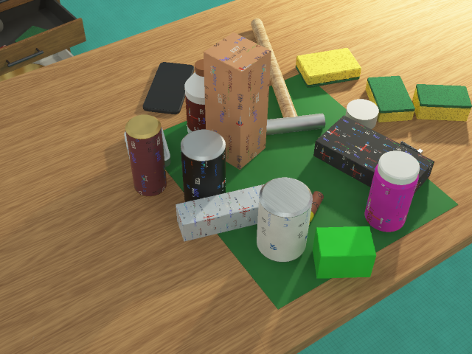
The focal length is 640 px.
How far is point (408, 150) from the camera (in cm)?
105.1
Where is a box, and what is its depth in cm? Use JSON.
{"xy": [237, 96], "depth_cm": 95.7}
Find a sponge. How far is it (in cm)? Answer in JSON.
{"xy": [390, 98], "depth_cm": 115.7}
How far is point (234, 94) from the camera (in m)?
0.96
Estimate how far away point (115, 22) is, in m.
2.98
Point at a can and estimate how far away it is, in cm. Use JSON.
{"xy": [283, 219], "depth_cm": 86.3}
